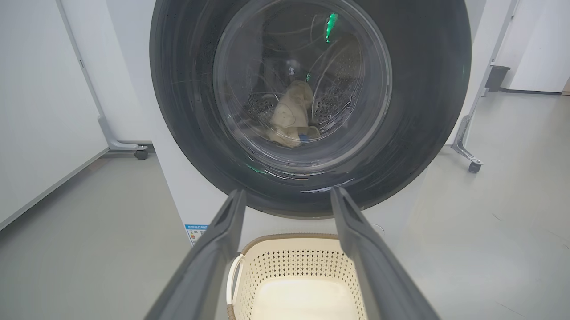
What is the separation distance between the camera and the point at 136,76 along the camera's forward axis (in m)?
0.351

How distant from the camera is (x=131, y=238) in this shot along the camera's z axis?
54.8cm

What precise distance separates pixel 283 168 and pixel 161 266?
0.375 metres

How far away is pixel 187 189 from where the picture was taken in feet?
1.573

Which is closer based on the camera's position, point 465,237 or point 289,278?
point 289,278

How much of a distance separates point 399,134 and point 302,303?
41.5 centimetres

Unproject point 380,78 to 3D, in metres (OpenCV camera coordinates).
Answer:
(0.165, -0.161, 0.377)

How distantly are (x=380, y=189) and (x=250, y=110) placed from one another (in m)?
0.295

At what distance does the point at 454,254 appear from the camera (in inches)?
27.62

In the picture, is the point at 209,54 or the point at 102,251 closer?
the point at 209,54

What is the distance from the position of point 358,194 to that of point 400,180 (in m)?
0.074

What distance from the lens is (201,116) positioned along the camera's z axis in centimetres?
38.4

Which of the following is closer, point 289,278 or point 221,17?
point 221,17

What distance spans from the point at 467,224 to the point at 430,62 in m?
0.832

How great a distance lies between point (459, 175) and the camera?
1156 mm

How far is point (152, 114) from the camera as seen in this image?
39.7 cm

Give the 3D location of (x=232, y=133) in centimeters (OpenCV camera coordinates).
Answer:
(-10.4, -7.3, 41.9)

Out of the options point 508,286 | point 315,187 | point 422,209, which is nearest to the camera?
point 315,187

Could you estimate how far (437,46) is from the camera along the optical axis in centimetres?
29.3

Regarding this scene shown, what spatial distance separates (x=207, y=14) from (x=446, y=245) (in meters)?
0.932

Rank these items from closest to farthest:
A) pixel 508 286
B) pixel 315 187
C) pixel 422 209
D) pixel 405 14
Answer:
1. pixel 405 14
2. pixel 315 187
3. pixel 508 286
4. pixel 422 209

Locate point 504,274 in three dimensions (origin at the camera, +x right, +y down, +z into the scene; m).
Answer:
(0.700, 0.335, 0.655)

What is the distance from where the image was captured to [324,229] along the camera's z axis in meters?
0.520
